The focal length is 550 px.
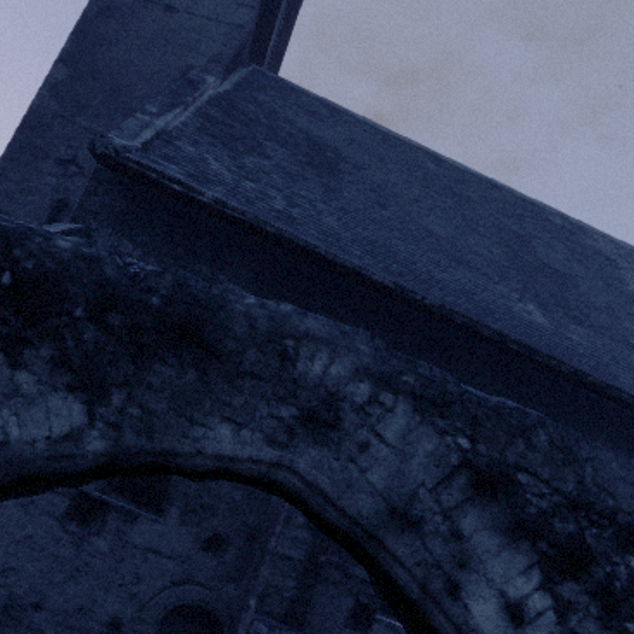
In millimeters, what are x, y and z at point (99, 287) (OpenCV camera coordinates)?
(-1480, -190, 3638)

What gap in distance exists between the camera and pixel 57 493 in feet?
22.3

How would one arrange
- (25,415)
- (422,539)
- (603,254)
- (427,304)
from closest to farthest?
(25,415) < (422,539) < (427,304) < (603,254)

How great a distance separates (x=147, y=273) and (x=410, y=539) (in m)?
2.54

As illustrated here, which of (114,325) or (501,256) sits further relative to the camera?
(501,256)

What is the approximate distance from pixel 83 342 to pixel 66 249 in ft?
2.25

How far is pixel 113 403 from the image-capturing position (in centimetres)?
344

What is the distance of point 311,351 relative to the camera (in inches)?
149

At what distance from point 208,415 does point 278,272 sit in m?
5.18

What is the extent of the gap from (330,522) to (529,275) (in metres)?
9.31

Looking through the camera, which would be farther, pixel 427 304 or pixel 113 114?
pixel 113 114

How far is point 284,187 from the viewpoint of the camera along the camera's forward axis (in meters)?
9.87

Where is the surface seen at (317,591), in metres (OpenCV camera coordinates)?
(-0.01, 3.89, 7.43)

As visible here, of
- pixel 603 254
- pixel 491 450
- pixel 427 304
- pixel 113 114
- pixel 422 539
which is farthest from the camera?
pixel 603 254

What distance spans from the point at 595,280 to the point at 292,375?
11.2m

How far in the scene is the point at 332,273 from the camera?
8.81m

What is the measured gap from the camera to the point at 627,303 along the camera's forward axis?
12835 mm

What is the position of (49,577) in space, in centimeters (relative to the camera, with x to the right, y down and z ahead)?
(-349, 340, 649)

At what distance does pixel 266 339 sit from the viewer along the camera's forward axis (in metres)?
3.75

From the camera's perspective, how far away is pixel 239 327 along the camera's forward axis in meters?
3.73

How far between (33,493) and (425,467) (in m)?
2.82

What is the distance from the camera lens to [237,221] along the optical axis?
810 cm

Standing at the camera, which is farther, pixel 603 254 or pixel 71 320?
pixel 603 254
